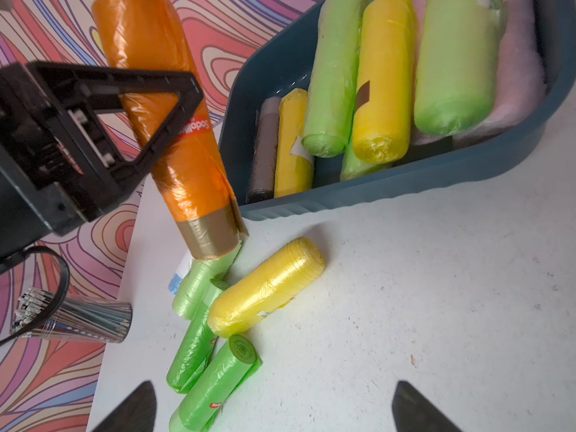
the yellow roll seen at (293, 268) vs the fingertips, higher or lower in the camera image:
higher
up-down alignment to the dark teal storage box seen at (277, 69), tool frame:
up: 12.3 centimeters
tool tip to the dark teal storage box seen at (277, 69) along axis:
42.4 centimeters
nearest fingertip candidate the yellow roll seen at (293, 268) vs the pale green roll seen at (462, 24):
the yellow roll
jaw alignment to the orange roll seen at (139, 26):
left: 7.4 centimeters, up: 12.0 centimeters
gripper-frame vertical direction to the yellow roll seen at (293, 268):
down
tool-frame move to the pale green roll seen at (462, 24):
right: 13.0 centimeters, up: 13.0 centimeters, forward: 17.0 centimeters
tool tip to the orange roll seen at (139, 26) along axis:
11.9 centimeters
